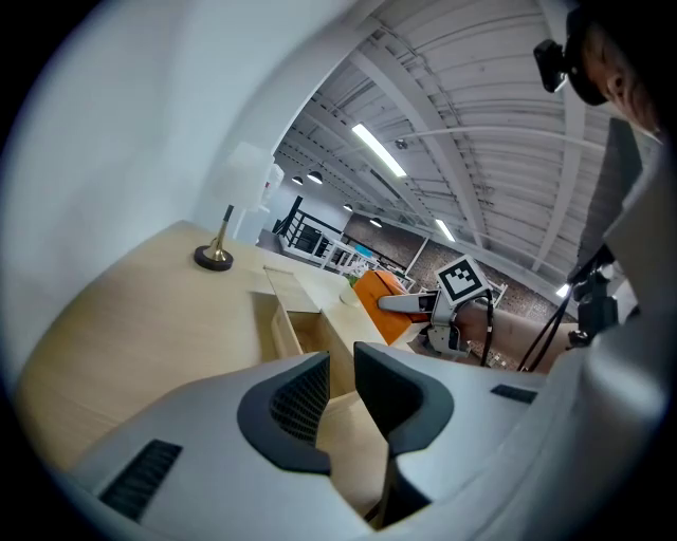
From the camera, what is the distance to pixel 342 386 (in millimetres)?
288

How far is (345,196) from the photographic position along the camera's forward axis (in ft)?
16.902

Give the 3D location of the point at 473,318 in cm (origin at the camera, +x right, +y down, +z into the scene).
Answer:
(21.5, 8.1, 20.8)

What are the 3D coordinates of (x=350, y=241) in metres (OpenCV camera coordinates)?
(0.278, -0.751, 4.325)

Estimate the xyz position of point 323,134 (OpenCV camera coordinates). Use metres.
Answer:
(-0.417, -3.226, 3.153)

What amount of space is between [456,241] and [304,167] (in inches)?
205.56

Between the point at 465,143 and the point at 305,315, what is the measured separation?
2.735 meters

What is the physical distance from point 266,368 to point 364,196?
546.4 cm

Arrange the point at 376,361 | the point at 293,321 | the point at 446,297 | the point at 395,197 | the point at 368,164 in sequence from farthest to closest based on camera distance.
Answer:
the point at 395,197 → the point at 368,164 → the point at 293,321 → the point at 446,297 → the point at 376,361

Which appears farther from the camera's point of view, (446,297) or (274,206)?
(274,206)

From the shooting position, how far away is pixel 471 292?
7.68 inches

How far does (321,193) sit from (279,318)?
18.011ft

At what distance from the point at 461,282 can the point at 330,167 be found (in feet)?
16.763

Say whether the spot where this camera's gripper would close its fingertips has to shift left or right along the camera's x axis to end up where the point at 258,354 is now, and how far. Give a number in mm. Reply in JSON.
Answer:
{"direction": "left", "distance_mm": 172}

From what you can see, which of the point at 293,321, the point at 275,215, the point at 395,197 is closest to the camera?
the point at 293,321

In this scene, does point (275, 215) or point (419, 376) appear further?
point (275, 215)

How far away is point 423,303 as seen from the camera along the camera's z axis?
247 millimetres

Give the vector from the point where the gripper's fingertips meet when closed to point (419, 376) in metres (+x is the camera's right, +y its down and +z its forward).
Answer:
(0.028, -0.004, -0.049)

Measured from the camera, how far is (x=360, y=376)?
0.098 metres

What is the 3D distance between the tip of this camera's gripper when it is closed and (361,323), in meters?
0.541

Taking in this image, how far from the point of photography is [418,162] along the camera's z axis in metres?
2.440

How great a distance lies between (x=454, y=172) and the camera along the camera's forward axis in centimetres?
181.7

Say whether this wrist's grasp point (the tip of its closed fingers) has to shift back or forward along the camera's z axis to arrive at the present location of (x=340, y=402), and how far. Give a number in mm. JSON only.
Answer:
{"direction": "forward", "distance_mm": 103}

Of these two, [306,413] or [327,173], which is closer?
[306,413]

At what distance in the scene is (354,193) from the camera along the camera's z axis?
4950 mm

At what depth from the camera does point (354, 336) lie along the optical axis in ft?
1.689

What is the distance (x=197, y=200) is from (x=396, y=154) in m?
3.232
